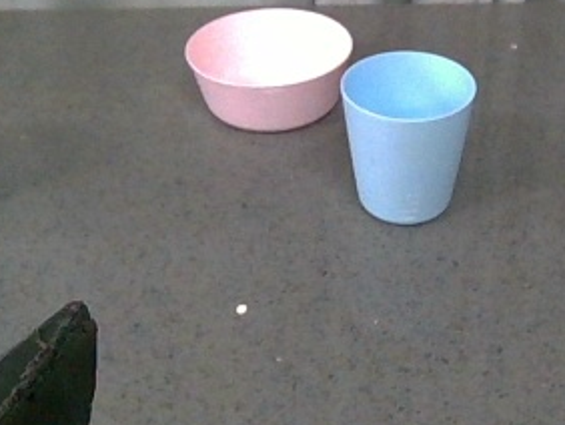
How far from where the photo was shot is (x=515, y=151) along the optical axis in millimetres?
532

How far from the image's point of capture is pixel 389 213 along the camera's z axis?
475 mm

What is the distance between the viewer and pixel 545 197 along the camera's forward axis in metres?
0.490

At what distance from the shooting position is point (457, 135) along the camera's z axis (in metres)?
0.439

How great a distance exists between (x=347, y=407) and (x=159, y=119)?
290mm

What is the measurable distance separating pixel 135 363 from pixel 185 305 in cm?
4.4

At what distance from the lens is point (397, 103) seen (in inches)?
19.27

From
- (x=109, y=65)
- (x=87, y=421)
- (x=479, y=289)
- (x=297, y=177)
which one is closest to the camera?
(x=87, y=421)

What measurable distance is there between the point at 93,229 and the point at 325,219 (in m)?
0.140

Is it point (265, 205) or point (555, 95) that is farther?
point (555, 95)

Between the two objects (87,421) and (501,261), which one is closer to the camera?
(87,421)

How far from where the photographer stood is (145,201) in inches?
20.20

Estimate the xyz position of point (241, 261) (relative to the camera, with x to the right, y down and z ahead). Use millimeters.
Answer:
(-23, 27, 463)

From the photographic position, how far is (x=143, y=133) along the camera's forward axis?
1.888 feet

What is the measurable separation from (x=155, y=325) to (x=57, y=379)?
1.123 ft

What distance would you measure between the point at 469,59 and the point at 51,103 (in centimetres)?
33.1

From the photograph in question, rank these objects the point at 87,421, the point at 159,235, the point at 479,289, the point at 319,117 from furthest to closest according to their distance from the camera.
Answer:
1. the point at 319,117
2. the point at 159,235
3. the point at 479,289
4. the point at 87,421

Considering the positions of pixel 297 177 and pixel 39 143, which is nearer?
pixel 297 177

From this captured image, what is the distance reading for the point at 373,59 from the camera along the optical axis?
47.8 cm

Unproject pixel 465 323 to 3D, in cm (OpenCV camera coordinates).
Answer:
(9.5, 5.7, 41.4)

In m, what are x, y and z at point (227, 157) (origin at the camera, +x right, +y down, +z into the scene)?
(-0.037, -0.038, 0.546)

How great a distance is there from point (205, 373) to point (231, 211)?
0.413 feet

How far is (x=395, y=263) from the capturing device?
0.453 metres
